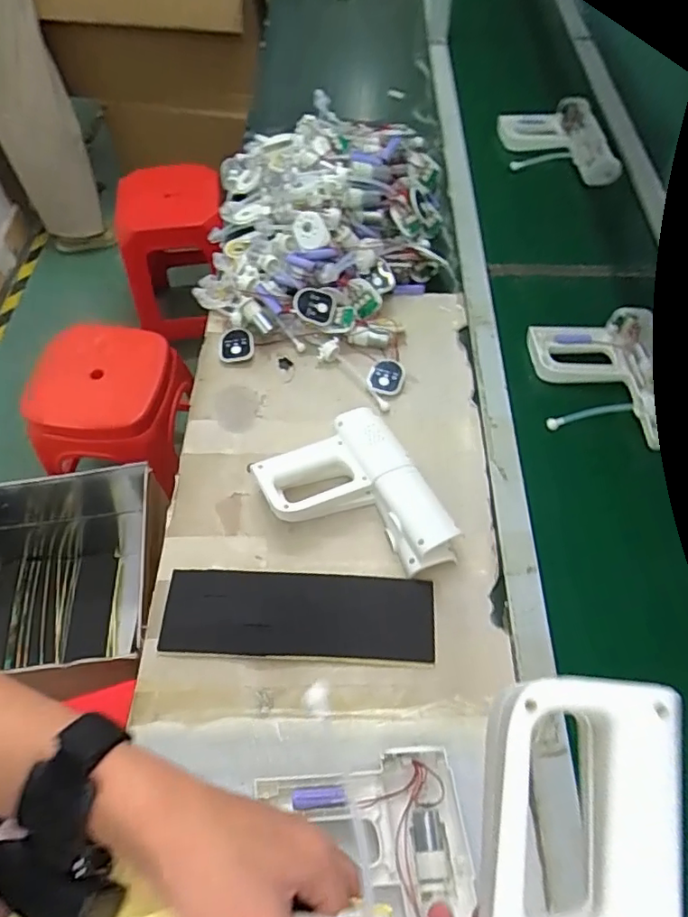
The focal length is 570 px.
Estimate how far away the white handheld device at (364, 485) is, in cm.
67.3
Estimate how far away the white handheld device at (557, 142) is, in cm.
107.0
